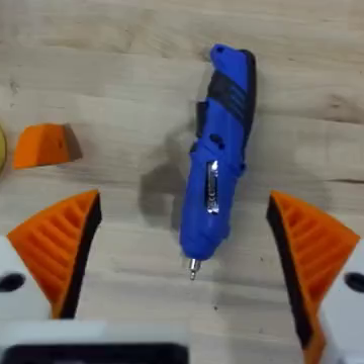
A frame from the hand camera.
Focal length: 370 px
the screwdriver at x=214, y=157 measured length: 22.4 cm
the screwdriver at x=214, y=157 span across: 5.5 cm
